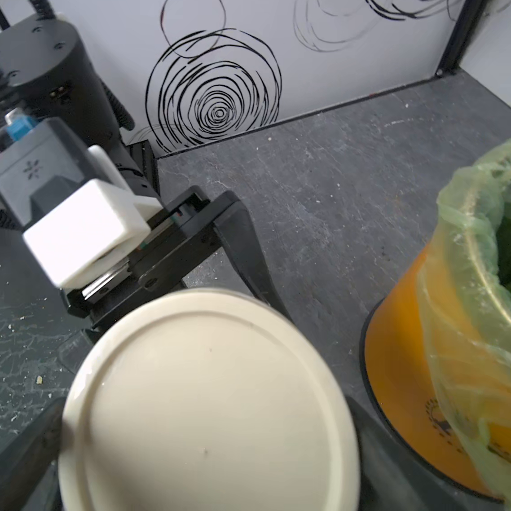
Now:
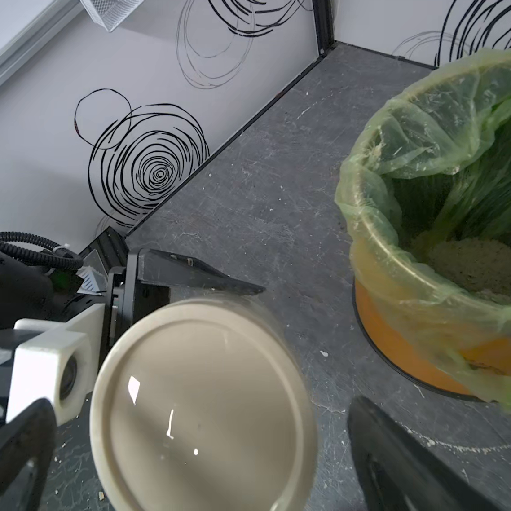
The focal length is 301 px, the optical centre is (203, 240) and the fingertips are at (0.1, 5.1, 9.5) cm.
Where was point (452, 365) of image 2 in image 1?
[472, 437]
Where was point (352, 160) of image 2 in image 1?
[480, 168]
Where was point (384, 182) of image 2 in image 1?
[503, 210]
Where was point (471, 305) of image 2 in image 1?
out of view
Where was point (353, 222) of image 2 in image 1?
[455, 232]
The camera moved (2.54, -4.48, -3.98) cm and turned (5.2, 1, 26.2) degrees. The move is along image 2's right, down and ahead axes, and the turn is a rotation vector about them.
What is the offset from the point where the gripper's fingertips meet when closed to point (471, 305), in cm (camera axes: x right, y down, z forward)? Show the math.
In image 1: out of view, so can't triangulate
Depth by eye ≈ 18.7 cm
Right of the camera ≈ 16.7 cm
Down from the camera ≈ 3.8 cm
Offset = (right, down, depth) - fingertips = (16.7, 3.8, 18.7) - (0.1, 5.1, 9.5) = (16.6, -1.3, 9.2) cm
Would closing now pinch that exact spot? no
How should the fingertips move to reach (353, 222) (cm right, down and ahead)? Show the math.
In image 1: (455, 232)
Lens distortion: small
Without the rotation = (455, 232) rotated by (-5.2, -1, -26.2) degrees = (420, 152)
Disparity in y = 152 - 222 = -70 px
Pixels from centre = 152 - 240 = -88 px
Depth = (focal length * move down - pixels from centre * move ahead) / disparity = (301 * (-4.48) - (-88) * (-3.98)) / (-70) = (-1348.48 - 350.24) / (-70) = -1698.72 / (-70) = 24.3 cm
Right of the camera ≈ 12.2 cm
Down from the camera ≈ -1.3 cm
Offset = (right, down, depth) - fingertips = (12.2, -1.3, 24.3) - (0.1, 5.1, 9.5) = (12.1, -6.4, 14.8) cm
Would closing now pinch that exact spot? no
